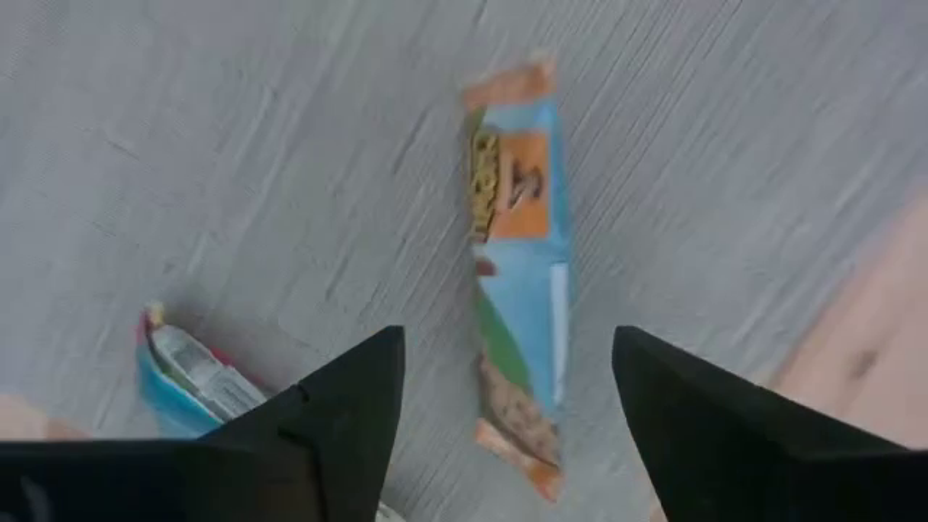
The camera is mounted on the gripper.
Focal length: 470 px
1. Mirror this picture across its vertical midline: is the blue bar at <196, 380> now left or right of centre?
right
2. If you swept your gaze across the photo from one side edge to the other, which edge, left or right, should you start from to reach the blue bar at <196, 380> as late as possible?
right
